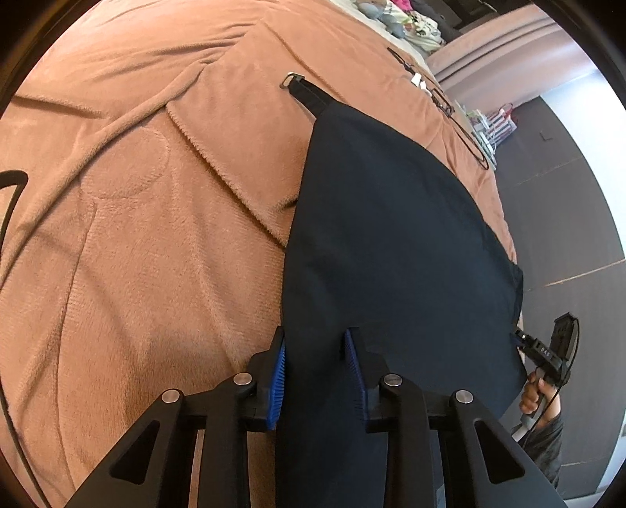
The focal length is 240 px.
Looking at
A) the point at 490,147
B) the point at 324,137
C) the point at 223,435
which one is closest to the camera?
the point at 223,435

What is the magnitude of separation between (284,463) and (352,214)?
0.145 metres

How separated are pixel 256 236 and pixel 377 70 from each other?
0.384 metres

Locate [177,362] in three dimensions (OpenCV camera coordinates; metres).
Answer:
(-0.056, 0.037, 0.085)

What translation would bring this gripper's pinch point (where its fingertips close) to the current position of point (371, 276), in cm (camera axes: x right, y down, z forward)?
(3.6, -3.3, 1.5)

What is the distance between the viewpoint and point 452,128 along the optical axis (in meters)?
0.399

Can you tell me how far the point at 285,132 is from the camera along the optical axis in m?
0.149

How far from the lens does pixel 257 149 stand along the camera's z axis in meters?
0.132

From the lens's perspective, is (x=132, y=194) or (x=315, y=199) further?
(x=315, y=199)

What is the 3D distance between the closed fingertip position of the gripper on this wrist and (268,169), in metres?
0.099

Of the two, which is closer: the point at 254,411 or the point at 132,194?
the point at 254,411

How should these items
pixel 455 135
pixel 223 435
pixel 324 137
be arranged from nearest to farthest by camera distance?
pixel 223 435 → pixel 324 137 → pixel 455 135

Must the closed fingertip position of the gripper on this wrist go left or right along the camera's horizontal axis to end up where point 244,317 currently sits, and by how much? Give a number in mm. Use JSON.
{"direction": "left", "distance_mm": 31}

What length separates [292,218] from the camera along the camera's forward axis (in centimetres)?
13.1

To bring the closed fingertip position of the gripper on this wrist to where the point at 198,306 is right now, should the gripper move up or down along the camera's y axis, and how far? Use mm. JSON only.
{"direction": "up", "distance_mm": 20}

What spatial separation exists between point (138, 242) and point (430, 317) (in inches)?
7.50

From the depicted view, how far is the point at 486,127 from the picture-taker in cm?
99.5

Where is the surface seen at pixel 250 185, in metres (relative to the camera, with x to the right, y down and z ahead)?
(-0.034, -0.047, 0.123)

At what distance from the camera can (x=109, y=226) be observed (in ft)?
0.259

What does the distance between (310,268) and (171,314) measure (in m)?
0.071

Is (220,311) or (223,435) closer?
(223,435)

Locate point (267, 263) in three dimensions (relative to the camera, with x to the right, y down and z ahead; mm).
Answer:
(-23, -5, 120)

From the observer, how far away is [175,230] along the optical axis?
0.097 m

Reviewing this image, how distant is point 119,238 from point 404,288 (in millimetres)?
169

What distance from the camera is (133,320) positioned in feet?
0.258

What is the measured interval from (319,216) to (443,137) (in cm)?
39.1

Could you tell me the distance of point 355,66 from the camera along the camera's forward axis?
25.3 cm
